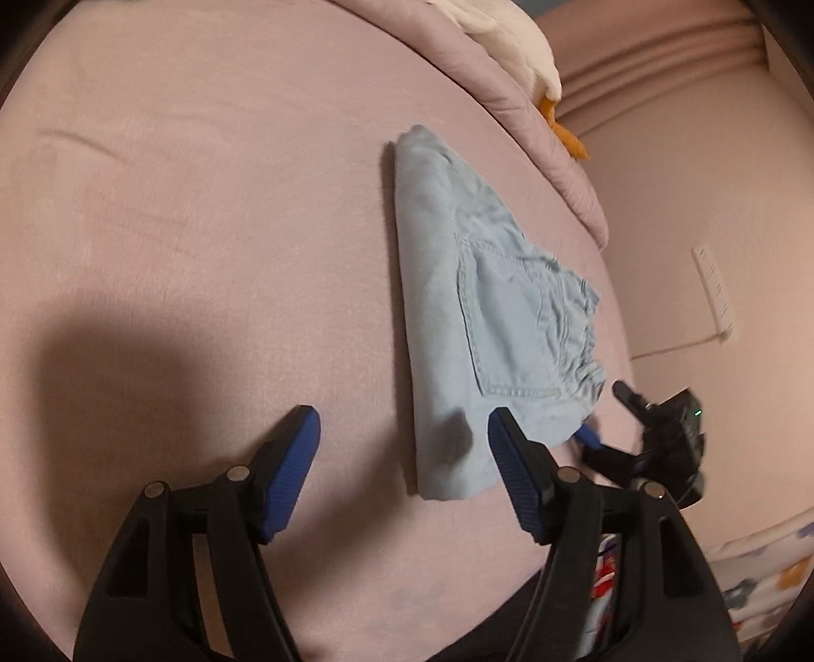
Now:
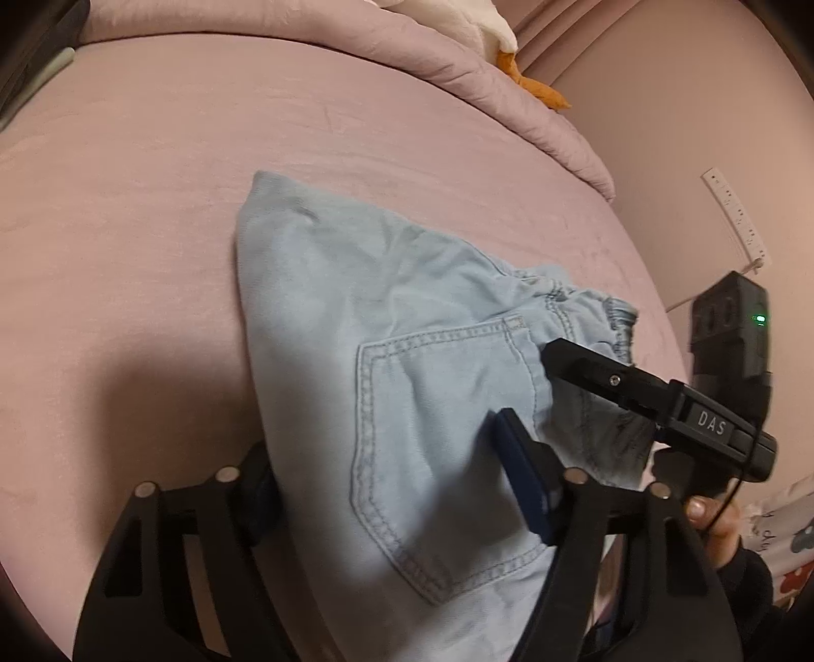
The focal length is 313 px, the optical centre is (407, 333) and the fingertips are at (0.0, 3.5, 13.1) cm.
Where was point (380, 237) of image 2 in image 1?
[475, 185]
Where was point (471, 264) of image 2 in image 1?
[511, 225]
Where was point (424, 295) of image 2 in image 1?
[485, 227]
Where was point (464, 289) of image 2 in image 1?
[505, 237]
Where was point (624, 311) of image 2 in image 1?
[592, 293]
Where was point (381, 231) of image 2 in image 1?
[476, 183]
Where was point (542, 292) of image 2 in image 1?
[545, 257]
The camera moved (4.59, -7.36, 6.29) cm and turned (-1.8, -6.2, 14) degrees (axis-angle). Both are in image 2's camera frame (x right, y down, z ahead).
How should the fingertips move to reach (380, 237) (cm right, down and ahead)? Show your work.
In image 1: (475, 185)
Lens distortion: noticeable, but triangulation still works here
With the camera's turn undone = (475, 185) rotated by (1.8, 6.2, -14) degrees = (471, 152)
Parallax in x = 471 - 380 = 91 px
Pixels from centre = 471 - 407 = 64 px
Depth = (focal length * move right - pixels from centre * move ahead) / parallax = (313 * 4.59 - 64 * 6.29) / 91 = (1436.67 - 402.56) / 91 = 1034.11 / 91 = 11.4 cm
Right of the camera = (x - centre x) * depth / focal length = (380 - 407) * 11.4 / 313 = -1.0 cm
Down from the camera = (y - centre y) * depth / focal length = (237 - 333) * 11.4 / 313 = -3.5 cm
Offset = (right, down, depth) - fingertips = (-1.0, -3.5, 11.4) - (0.0, 3.5, 13.1) = (-1.0, -7.0, -1.7) cm
Between the fingers? no
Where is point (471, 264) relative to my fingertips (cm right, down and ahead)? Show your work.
In image 1: (511, 225)
Lens distortion: too large to triangulate
Depth by eye ~ 14.2 cm
Right of the camera = (x - centre x) * depth / focal length = (471 - 407) * 14.2 / 313 = 2.9 cm
Down from the camera = (y - centre y) * depth / focal length = (264 - 333) * 14.2 / 313 = -3.1 cm
Offset = (right, down, depth) - fingertips = (2.9, -3.1, 14.2) - (0.0, 3.5, 13.1) = (2.9, -6.6, 1.1) cm
Between the fingers? no
